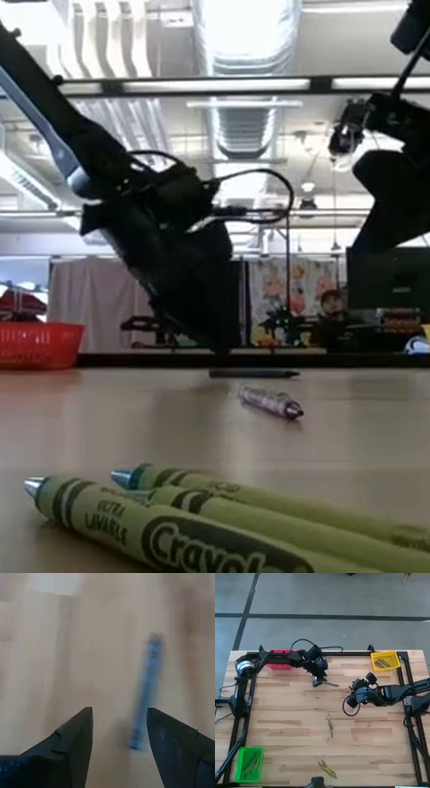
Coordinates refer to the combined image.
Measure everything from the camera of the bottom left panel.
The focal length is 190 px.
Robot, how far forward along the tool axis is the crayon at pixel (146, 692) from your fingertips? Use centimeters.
3.4 cm along the approach axis.
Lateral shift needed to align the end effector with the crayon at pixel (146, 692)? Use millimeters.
Just about 21 mm to the right.
